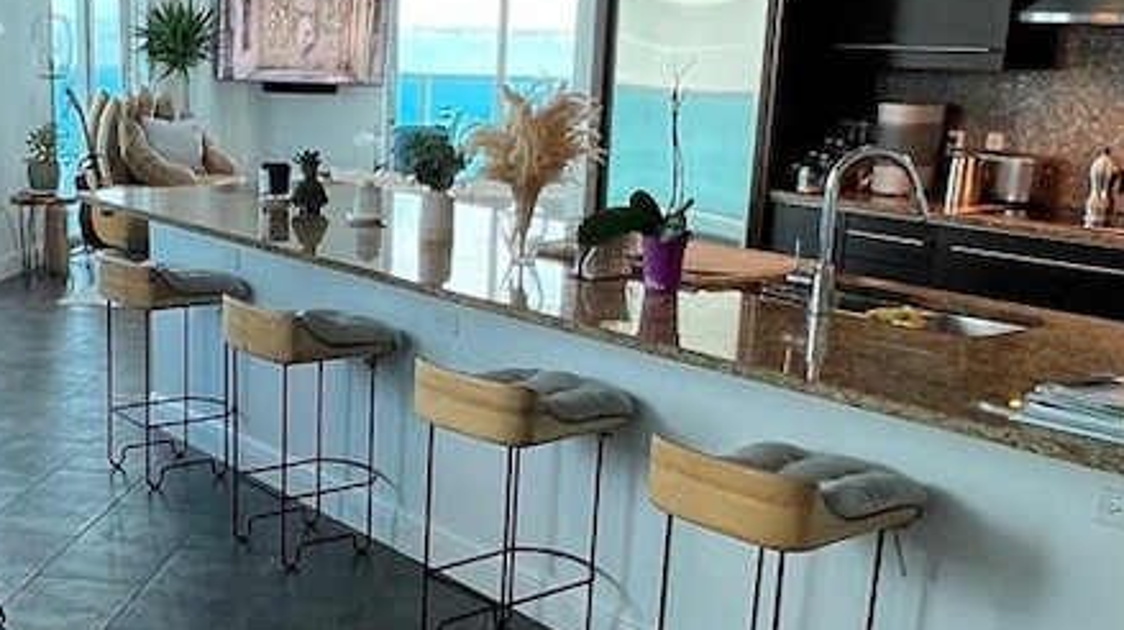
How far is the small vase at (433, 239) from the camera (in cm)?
487.5
